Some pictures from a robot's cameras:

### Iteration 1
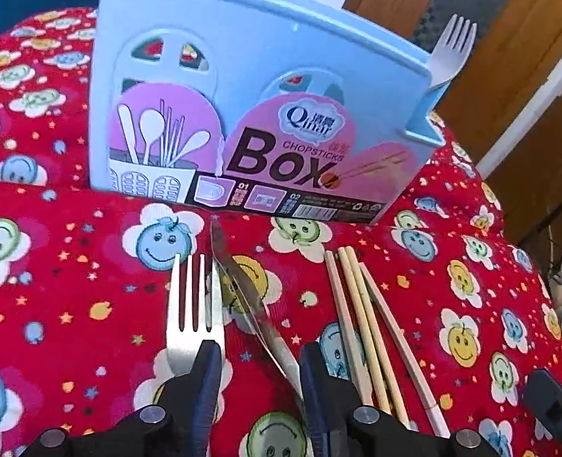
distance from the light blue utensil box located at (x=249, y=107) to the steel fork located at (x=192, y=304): 8.7 cm
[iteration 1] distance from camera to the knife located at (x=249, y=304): 14.7 cm

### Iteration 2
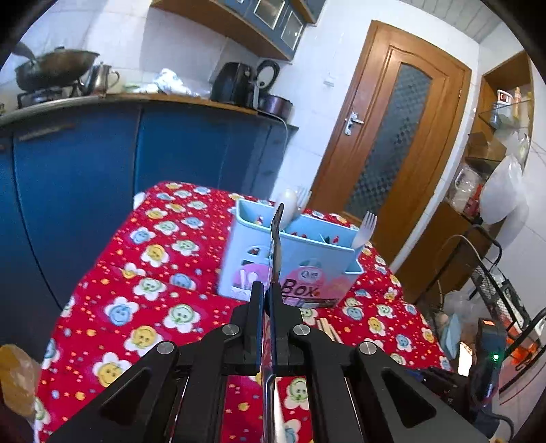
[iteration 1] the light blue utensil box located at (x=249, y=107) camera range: 13.6 cm
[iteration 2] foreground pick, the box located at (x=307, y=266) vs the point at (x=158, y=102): The box located at (x=307, y=266)

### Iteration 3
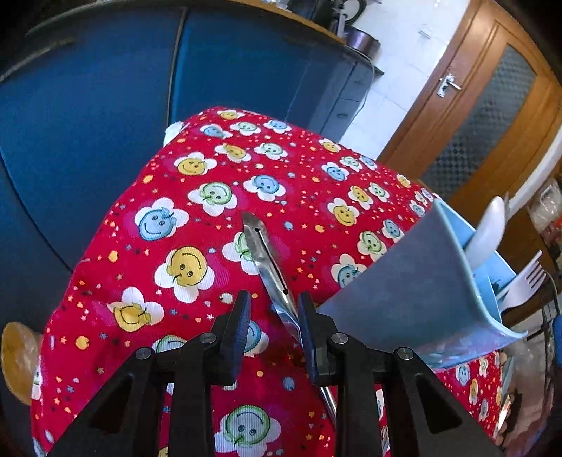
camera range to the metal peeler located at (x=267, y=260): 15.4 cm
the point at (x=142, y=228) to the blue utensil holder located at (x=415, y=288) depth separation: 6.1 cm
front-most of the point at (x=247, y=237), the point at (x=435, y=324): The point at (x=435, y=324)

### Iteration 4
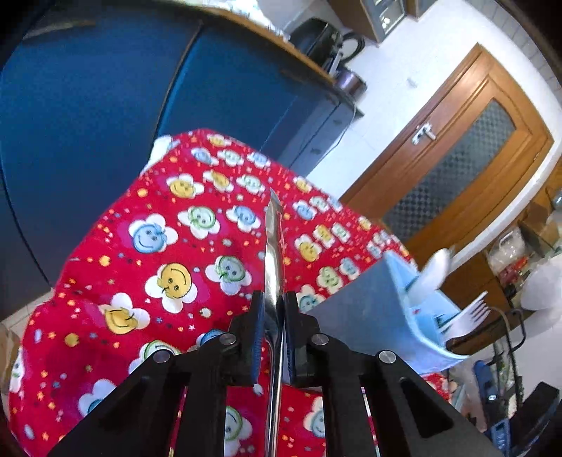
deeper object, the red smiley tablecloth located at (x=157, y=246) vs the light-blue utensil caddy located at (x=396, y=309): The red smiley tablecloth
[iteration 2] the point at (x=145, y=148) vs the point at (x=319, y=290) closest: The point at (x=319, y=290)
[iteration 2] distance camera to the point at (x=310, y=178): 156.4 cm
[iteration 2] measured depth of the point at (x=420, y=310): 53.1 cm
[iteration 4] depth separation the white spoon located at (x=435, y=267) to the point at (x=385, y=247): 28.4 cm
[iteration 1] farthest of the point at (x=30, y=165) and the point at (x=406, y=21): The point at (x=406, y=21)
